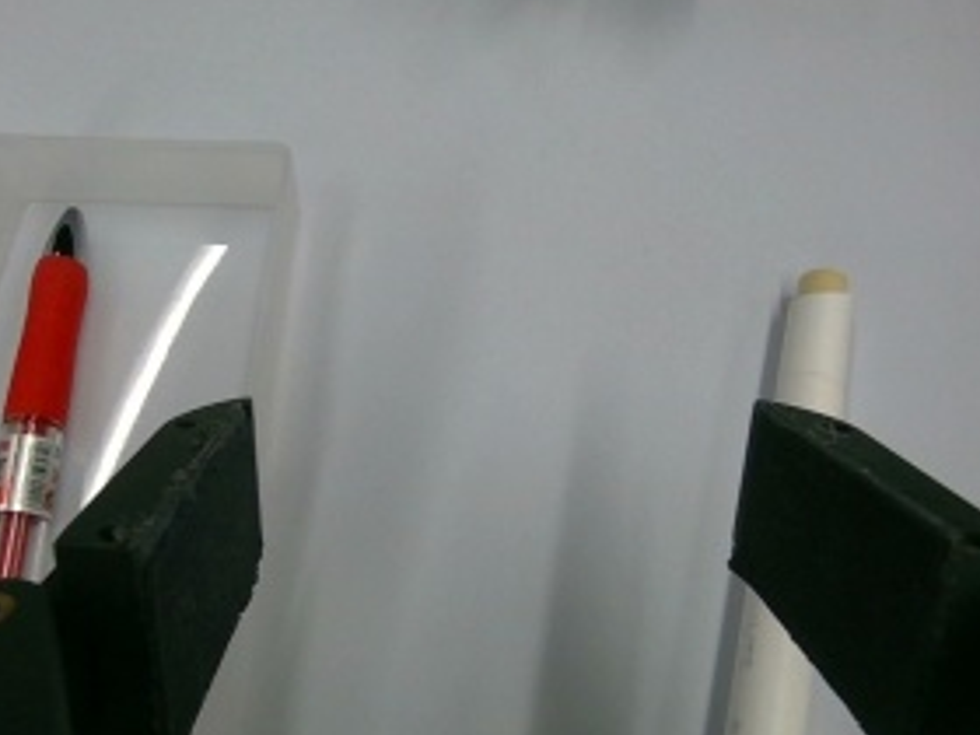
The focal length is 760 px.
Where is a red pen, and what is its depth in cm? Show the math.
Position in the image: (33, 414)
Edges: (8, 389), (67, 399)
Span in the image = sqrt((67 - 8)**2 + (399 - 389)**2) = 60 px
True span ~ 1.1 cm
Distance = focal length * true span / span in the image = 760 * 1.1 / 60 = 13.9 cm
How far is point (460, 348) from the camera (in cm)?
16.7
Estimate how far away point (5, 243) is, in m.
0.178
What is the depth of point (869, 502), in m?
0.074
